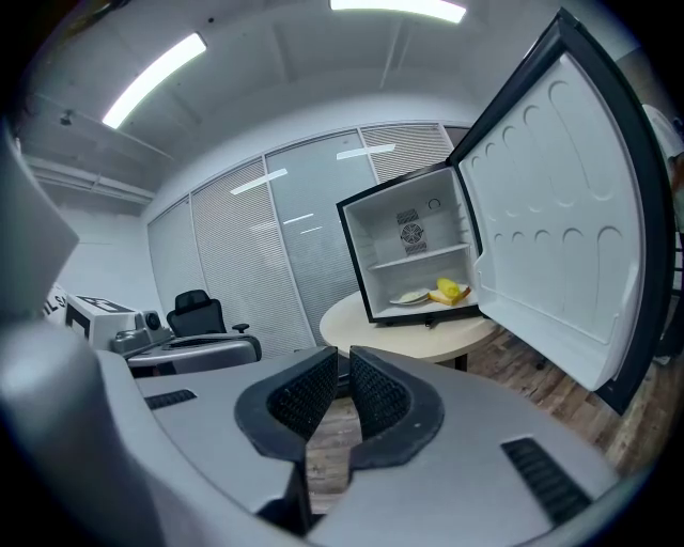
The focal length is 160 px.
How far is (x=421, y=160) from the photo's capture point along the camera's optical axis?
1491mm

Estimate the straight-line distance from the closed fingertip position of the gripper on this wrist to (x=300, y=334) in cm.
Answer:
164.1

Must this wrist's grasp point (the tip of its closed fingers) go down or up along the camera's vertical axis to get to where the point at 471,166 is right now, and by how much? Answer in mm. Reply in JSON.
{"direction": "up", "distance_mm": 280}

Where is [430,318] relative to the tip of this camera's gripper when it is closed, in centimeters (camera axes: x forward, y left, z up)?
(35.6, -28.3, -10.8)

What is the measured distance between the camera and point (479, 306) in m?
0.321

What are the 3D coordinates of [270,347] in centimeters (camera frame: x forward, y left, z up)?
(156.8, 78.1, -86.7)

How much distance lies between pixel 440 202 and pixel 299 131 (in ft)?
5.999

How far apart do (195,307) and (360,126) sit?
248.9cm

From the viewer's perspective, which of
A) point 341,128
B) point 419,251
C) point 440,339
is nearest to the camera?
point 440,339

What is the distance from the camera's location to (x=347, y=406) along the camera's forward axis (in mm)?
896

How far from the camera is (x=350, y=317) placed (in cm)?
75.5

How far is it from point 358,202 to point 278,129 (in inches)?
75.34

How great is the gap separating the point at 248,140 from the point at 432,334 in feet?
8.173

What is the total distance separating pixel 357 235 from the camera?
0.572 m

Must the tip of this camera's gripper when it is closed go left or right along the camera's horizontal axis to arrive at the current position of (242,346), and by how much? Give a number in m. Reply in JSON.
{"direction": "left", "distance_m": 0.071}

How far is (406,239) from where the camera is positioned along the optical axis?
642 millimetres

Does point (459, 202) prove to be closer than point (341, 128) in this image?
Yes

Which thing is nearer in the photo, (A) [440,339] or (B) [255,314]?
(A) [440,339]

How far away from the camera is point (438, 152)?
58.18 inches

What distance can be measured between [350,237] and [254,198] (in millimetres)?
1510

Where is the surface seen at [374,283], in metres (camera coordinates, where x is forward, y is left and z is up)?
(0.605, -0.121, -0.059)

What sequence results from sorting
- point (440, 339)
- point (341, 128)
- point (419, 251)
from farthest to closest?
1. point (341, 128)
2. point (419, 251)
3. point (440, 339)

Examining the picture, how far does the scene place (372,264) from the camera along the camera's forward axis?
2.080ft

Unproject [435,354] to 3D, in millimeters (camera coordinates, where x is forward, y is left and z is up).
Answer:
(342, -231, -214)

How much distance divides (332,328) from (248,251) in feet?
4.360

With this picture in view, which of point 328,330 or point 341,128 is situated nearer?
point 328,330

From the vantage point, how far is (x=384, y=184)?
452mm
